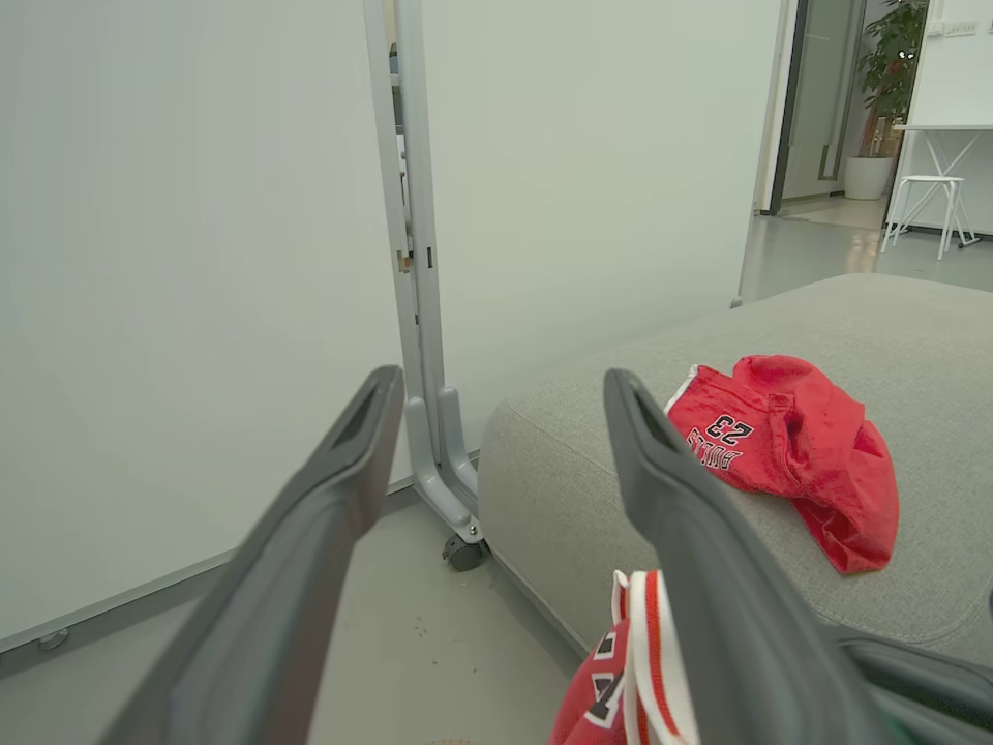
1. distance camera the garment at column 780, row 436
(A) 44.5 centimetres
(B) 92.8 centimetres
(A)
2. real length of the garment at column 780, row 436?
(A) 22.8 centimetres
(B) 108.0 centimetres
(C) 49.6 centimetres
(A)
